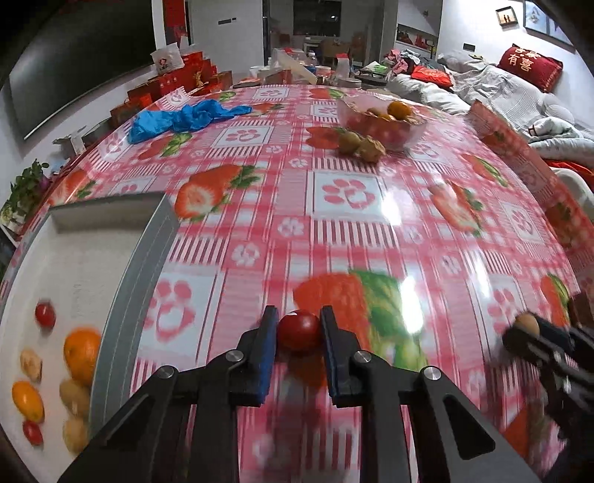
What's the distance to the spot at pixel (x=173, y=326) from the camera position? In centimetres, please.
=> 12.3 centimetres
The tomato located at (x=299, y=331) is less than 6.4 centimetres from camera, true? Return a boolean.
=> false
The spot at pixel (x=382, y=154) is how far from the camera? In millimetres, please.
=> 222 millimetres
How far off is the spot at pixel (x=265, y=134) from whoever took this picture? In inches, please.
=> 10.9 inches
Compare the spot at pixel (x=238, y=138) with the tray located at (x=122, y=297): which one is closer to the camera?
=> the tray located at (x=122, y=297)
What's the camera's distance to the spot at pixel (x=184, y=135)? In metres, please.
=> 0.292 metres
